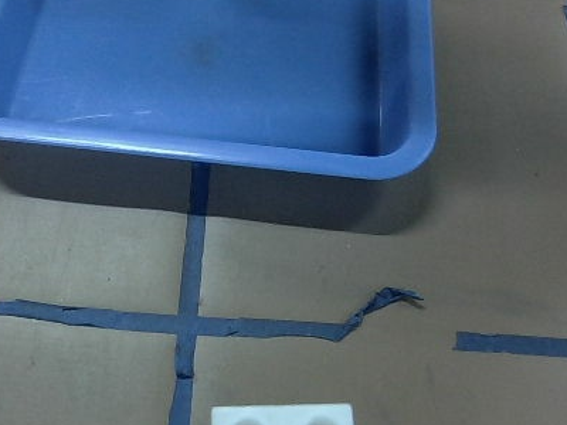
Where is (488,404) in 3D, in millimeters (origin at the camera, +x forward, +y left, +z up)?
(317, -98, -93)

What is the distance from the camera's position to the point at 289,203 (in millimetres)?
364

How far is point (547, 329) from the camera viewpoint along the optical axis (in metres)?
0.34

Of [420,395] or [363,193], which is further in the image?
[363,193]

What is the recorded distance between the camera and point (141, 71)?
0.40m

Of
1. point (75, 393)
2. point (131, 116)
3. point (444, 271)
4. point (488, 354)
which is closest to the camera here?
point (75, 393)

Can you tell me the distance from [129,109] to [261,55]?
0.297ft

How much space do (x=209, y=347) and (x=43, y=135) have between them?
0.14m

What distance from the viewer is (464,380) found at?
0.32 meters

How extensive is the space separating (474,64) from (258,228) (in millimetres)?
186

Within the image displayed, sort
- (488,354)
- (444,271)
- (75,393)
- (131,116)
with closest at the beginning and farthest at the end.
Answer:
(75,393) < (488,354) < (444,271) < (131,116)

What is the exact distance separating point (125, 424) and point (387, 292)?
14.7 cm

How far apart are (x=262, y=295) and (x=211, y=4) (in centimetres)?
20.9

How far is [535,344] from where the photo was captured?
33.5cm

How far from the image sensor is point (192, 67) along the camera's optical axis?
408 millimetres

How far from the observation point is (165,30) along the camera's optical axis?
0.42 m

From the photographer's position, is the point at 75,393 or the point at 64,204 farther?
the point at 64,204

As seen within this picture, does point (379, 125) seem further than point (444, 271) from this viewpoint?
Yes

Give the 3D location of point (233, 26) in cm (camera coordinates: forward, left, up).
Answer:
(42.9, 3.3, 11.9)

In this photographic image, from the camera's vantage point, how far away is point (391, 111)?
0.39 metres

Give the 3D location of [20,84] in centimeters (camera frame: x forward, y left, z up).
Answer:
(38.9, 15.7, 7.7)

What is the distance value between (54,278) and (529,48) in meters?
0.33

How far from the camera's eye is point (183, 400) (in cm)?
30.3
